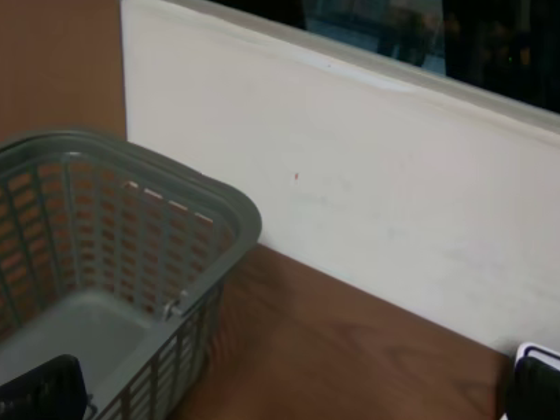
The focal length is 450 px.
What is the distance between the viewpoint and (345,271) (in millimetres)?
780

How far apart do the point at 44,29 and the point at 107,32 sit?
112mm

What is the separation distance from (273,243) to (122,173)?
357 mm

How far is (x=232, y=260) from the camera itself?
39.5cm

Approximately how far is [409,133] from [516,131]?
0.133 metres

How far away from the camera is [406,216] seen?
0.673 metres

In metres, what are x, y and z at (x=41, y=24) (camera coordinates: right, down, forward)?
(-0.302, -0.235, 0.578)

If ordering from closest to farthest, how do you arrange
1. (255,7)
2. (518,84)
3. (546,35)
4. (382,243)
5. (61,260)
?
(546,35), (518,84), (61,260), (255,7), (382,243)

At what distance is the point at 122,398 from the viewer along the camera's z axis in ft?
1.084

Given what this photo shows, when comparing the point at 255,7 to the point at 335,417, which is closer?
the point at 335,417

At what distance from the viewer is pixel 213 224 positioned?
489 mm

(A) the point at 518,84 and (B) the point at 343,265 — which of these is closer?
(A) the point at 518,84

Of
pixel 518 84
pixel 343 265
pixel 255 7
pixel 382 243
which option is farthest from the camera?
pixel 343 265

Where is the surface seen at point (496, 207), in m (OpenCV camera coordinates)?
(0.300, -0.003, 0.607)

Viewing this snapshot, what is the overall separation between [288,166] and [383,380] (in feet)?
1.172

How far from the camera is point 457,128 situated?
580 millimetres

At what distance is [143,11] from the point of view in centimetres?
69.1

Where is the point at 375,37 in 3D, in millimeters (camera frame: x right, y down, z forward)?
(130, -233, 606)

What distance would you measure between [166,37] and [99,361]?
1.578 ft

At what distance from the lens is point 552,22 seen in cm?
51.2

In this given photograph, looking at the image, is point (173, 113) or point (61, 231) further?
point (173, 113)

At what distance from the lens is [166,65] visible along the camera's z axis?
723mm

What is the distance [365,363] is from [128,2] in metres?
0.652
